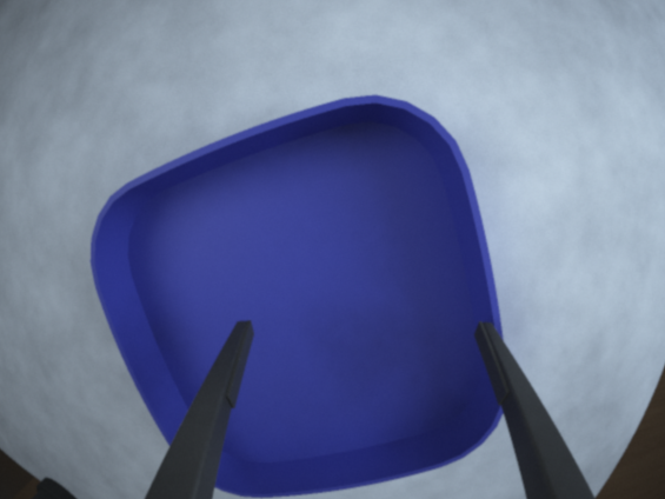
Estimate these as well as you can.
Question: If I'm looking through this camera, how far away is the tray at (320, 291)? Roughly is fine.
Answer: 16 cm

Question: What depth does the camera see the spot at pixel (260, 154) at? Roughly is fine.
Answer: 15 cm

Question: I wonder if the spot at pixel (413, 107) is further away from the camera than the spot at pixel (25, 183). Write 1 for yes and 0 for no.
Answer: 0

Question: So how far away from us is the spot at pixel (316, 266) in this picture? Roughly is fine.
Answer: 16 cm

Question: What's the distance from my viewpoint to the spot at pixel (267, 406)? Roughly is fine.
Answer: 17 cm

